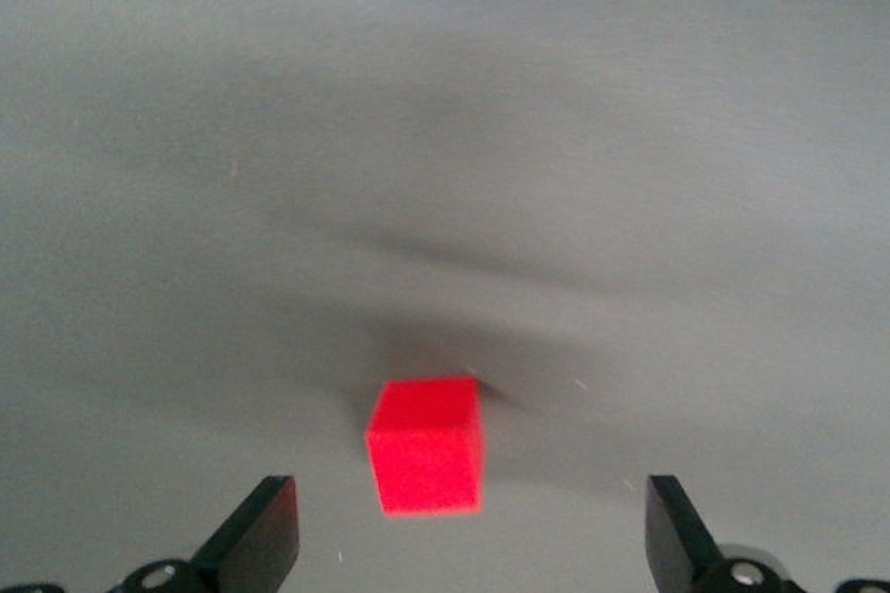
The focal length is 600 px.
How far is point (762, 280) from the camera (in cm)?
21.3
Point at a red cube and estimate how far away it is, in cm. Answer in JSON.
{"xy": [424, 437], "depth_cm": 19.4}
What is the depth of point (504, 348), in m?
0.224
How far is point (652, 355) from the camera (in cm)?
22.4
